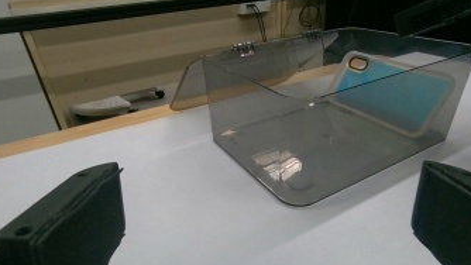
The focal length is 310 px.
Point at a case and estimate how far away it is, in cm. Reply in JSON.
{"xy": [309, 131], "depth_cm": 21.8}
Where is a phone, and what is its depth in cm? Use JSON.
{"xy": [395, 92], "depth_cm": 24.6}
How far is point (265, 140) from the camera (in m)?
0.252
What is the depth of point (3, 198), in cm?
29.3
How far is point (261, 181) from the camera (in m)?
0.285
